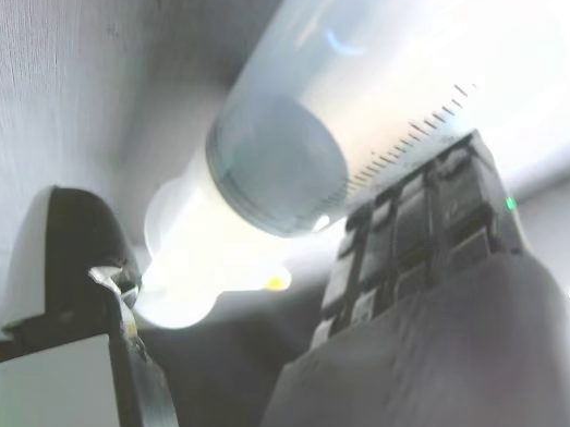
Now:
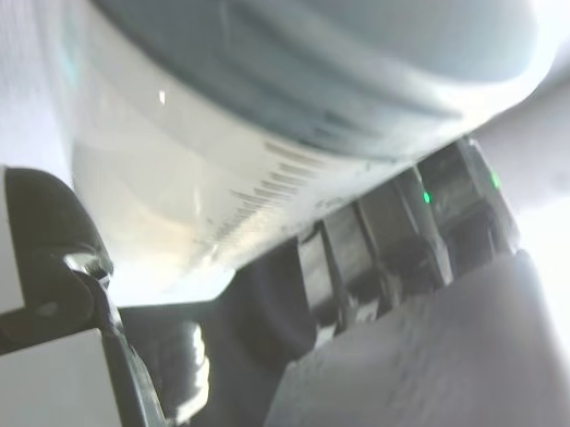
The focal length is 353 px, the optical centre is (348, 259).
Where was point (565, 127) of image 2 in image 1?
[567, 218]
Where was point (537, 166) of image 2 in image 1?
[543, 251]
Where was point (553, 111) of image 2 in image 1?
[556, 203]
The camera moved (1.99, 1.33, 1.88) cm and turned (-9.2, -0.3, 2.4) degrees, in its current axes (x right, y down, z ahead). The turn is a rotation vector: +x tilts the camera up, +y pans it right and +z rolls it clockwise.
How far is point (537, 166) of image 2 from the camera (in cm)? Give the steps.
In image 1: (543, 251)
Lens distortion: small
With the camera's turn undone = (543, 251) rotated by (9.2, 0.3, -2.4) degrees = (547, 185)
Disparity in y = 185 - 166 = 19 px
Pixels from centre = 185 - 259 = -74 px
Depth = (focal length · move down - pixels from centre · move ahead) / disparity = (353 · 1.33 - (-74) · 1.88) / 19 = (469.49 - (-139.12)) / 19 = 608.61 / 19 = 32.0 cm
